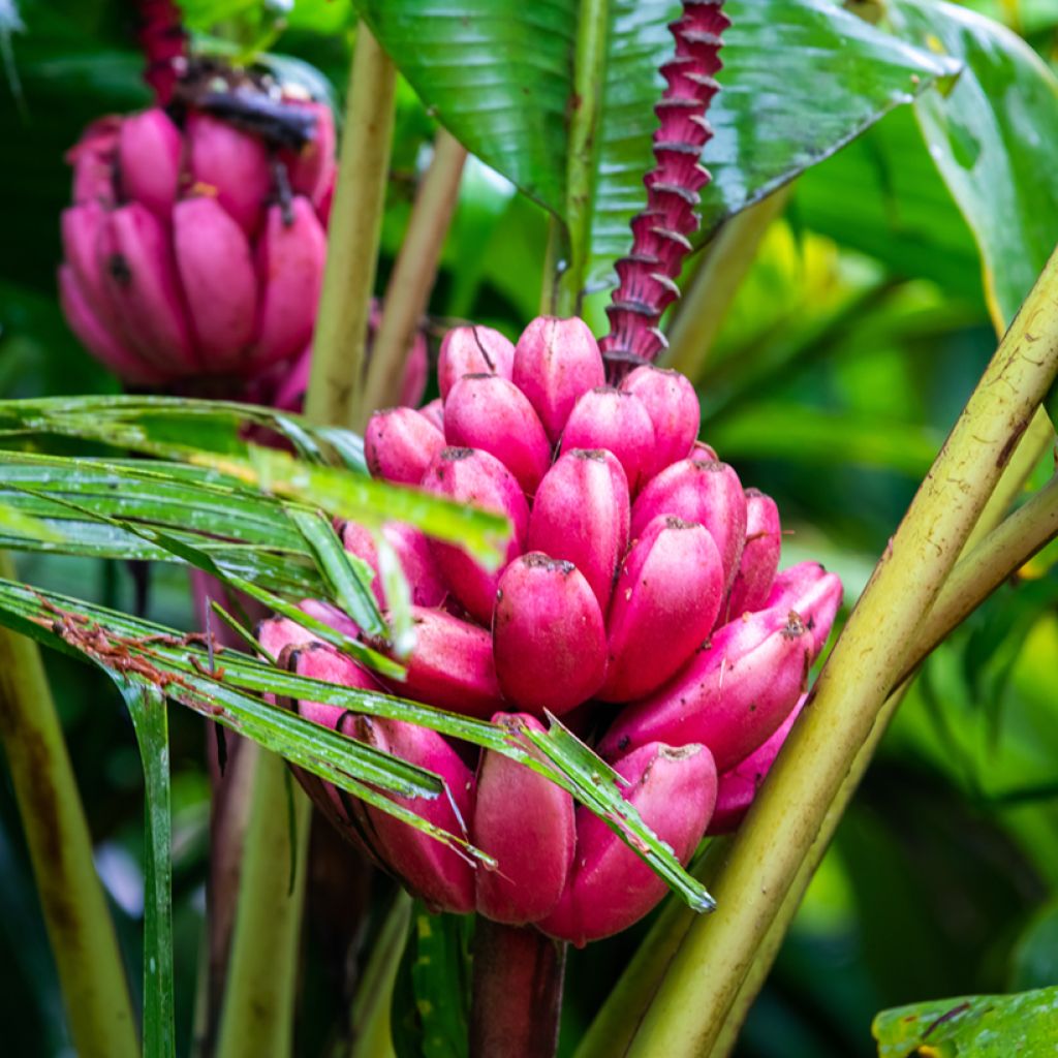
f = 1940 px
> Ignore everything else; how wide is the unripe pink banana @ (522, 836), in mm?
Approximately 35 mm.
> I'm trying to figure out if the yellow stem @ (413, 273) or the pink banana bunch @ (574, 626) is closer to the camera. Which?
The pink banana bunch, by the look of it.
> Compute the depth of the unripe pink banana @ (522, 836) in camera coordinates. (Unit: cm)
It's 65.5 cm away.
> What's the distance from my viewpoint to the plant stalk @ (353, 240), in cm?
Approximately 90.2 cm.
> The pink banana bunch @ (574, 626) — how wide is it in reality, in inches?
Just about 8.4 in.
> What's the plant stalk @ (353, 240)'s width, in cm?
I'd estimate 2.2 cm.
